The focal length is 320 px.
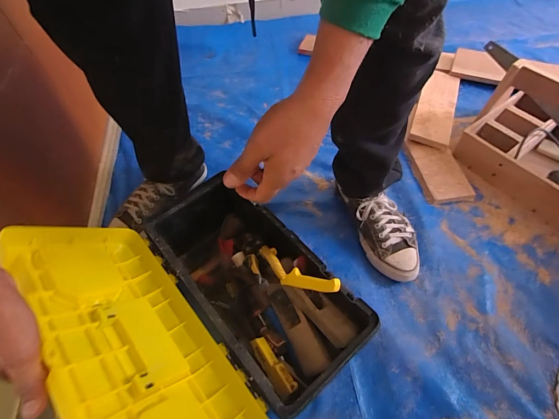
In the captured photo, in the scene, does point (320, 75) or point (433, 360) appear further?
point (433, 360)

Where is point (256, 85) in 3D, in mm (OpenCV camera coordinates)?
(-74, -405, 1039)

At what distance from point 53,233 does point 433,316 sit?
2.182 feet

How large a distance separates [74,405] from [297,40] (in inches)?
47.96

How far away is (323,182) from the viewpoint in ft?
2.593

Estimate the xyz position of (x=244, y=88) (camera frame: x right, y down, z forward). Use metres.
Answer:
(-0.114, -0.391, 1.031)

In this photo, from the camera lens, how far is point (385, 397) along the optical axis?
531mm

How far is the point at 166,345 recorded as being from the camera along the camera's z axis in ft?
1.500

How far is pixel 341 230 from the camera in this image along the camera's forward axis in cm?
71.2

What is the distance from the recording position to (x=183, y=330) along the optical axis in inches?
18.92

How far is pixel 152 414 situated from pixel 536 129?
0.947 m

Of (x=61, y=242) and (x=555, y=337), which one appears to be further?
(x=555, y=337)

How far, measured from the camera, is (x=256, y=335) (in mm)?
553

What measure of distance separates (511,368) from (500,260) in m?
0.208

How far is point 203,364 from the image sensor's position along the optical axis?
45.5 centimetres

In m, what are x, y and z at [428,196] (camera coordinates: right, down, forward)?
(0.351, -0.032, 0.751)

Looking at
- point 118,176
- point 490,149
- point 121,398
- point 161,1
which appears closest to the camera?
point 121,398

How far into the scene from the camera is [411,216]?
73.0cm

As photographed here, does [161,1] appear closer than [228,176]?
No

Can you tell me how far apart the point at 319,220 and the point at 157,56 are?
1.519 feet

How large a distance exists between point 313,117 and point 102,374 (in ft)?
1.264

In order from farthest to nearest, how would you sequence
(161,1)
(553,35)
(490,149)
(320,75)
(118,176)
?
1. (553,35)
2. (118,176)
3. (490,149)
4. (161,1)
5. (320,75)

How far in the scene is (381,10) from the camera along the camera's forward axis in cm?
28.7
